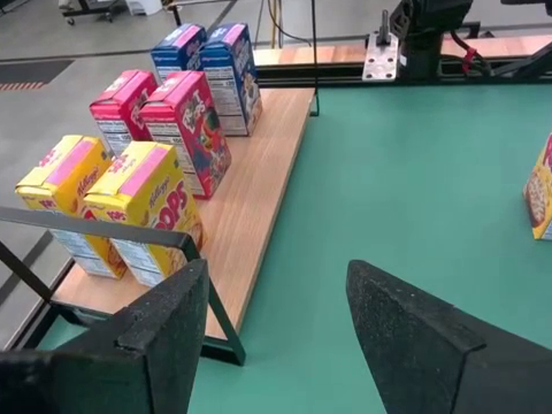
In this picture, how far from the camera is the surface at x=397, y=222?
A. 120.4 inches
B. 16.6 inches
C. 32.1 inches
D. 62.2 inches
B. 16.6 inches

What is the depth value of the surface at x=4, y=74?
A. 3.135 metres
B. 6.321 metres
A. 3.135 metres

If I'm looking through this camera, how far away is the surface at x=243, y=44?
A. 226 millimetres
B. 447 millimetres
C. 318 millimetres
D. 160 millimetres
B. 447 millimetres

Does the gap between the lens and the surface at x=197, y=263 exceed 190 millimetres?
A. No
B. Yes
A. No

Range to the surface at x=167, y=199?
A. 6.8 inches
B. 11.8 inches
B. 11.8 inches

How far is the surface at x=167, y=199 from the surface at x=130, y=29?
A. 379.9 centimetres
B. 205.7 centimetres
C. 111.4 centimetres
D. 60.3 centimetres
A. 379.9 centimetres

